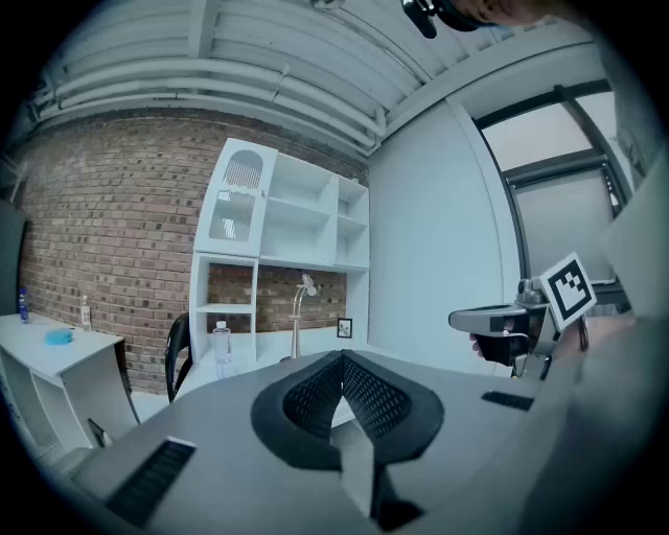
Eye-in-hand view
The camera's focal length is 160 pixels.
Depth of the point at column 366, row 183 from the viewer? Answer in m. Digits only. 1.555
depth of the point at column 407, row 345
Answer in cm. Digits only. 105.8
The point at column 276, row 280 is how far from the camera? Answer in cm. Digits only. 102.5
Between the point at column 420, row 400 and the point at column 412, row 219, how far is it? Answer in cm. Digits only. 128.5
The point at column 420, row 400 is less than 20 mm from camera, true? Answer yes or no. No.
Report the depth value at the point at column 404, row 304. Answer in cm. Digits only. 113.0
